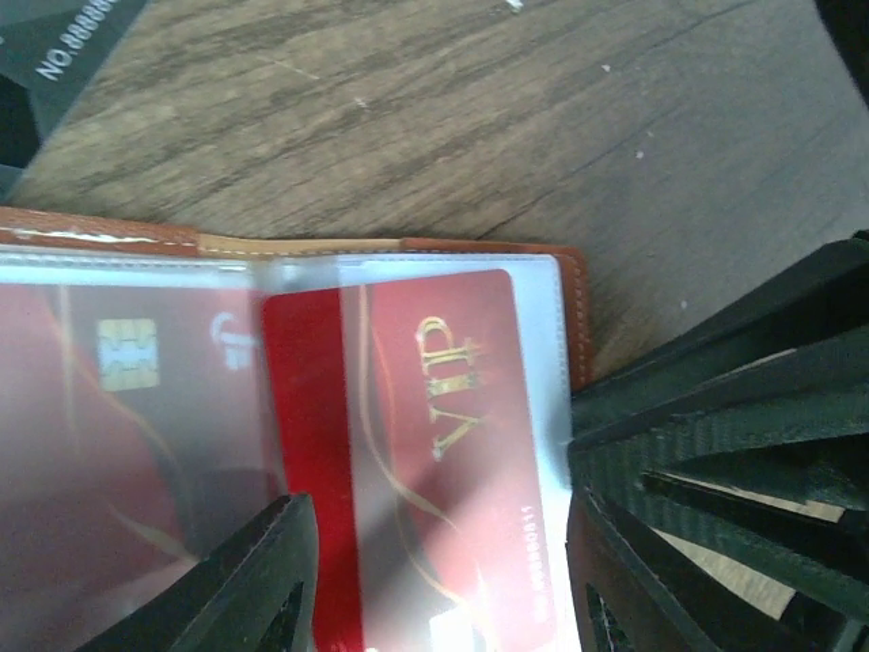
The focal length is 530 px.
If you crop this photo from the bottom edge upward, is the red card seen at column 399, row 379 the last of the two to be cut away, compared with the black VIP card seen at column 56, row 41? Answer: No.
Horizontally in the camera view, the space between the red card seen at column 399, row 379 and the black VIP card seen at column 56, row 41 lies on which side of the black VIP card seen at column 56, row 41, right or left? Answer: Right.
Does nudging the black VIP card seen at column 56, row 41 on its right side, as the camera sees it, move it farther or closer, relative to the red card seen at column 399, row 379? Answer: Farther.
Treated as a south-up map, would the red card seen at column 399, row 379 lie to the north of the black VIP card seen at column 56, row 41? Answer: Yes.
